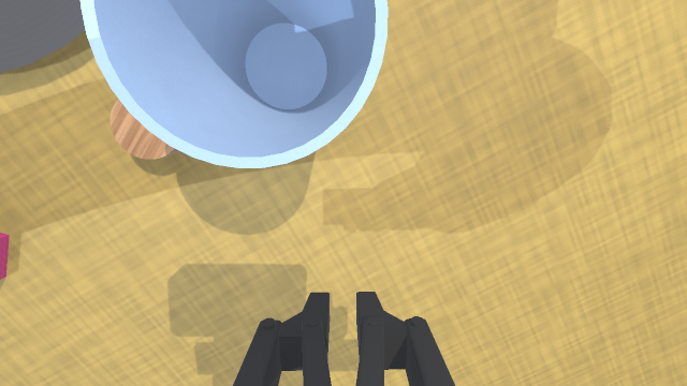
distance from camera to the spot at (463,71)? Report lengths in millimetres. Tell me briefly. 184 mm, roughly.
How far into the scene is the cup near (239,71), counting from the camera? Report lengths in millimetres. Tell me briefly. 165 mm.
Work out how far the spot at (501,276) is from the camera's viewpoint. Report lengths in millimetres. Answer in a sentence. It's about 222 mm away.
